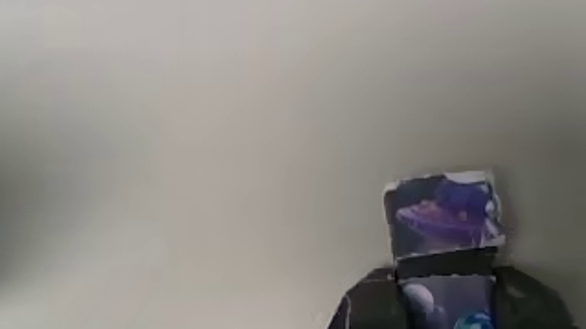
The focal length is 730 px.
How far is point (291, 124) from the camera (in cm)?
11.6
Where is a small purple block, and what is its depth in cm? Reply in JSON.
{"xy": [445, 219], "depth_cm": 10.7}
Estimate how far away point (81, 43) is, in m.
0.120
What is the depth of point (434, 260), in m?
0.106
